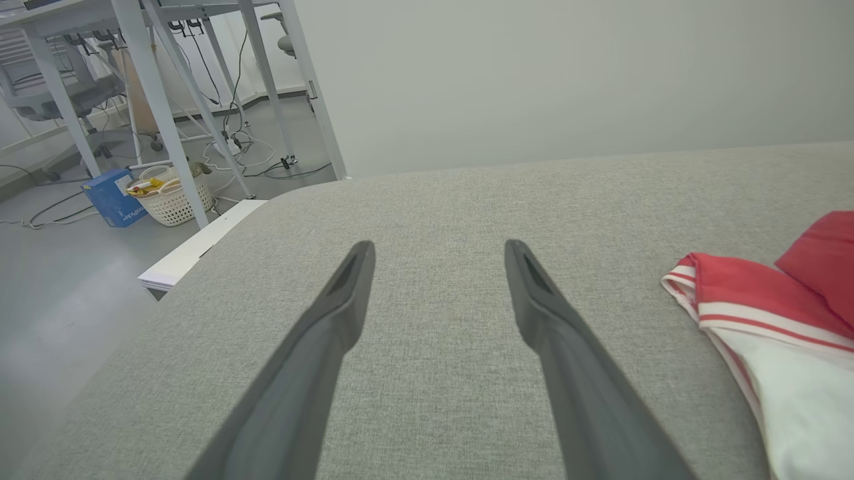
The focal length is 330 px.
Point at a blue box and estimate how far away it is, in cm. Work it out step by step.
Pixel: (120, 209)
Opposite edges: (103, 174), (130, 224)
Size in the image = sqrt((130 - 103)^2 + (224 - 174)^2) = 57 px
Actual size ≈ 22.2 cm
Distance from the camera = focal length * actual size / size in the image = 330 * 22.2 / 57 = 128.5 cm
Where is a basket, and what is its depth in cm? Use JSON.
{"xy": [164, 202], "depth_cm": 119.9}
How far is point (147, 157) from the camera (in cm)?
203.0
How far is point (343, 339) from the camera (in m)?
0.08
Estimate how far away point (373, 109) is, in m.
0.66
